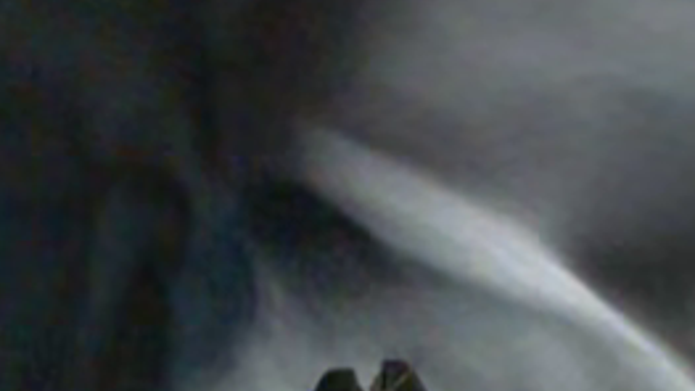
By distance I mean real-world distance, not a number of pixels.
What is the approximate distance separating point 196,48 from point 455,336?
0.091 metres

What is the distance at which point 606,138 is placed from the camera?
0.143 metres

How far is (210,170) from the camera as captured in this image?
20.7 cm

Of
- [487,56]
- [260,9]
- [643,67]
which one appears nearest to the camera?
[643,67]

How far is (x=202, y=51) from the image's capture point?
202 millimetres

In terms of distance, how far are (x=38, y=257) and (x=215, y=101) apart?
0.062 m

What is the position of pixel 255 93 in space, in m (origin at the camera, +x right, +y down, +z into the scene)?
(-0.021, -0.024, 0.197)

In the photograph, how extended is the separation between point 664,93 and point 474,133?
3.9 centimetres

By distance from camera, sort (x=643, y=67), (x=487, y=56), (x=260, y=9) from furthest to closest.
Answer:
1. (x=260, y=9)
2. (x=487, y=56)
3. (x=643, y=67)

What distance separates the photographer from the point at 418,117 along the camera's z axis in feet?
0.559

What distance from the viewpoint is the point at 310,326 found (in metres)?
0.192

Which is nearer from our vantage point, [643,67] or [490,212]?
[643,67]

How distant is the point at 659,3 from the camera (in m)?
0.133

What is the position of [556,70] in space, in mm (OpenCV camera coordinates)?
(37, -22, 148)

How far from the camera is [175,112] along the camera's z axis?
208 millimetres

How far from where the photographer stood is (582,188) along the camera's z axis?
14.7 cm

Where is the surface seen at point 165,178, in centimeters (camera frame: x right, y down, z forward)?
(-4.4, -0.5, 21.2)

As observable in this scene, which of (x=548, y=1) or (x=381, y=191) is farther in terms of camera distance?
(x=381, y=191)

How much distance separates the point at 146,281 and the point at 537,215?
104 millimetres

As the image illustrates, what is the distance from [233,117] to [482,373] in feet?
0.271

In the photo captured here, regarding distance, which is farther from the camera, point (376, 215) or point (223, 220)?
point (223, 220)

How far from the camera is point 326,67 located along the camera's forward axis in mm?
183

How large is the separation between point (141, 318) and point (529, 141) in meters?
0.110
